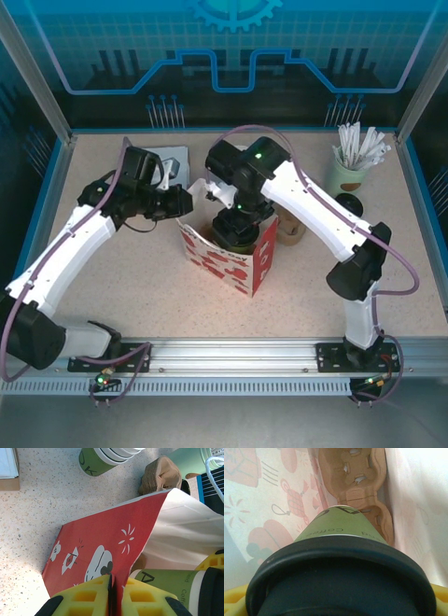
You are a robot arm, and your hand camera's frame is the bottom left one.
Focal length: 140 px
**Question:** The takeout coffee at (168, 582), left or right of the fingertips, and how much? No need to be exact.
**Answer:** right by 6 centimetres

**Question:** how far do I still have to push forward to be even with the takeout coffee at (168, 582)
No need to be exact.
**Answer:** approximately 4 centimetres

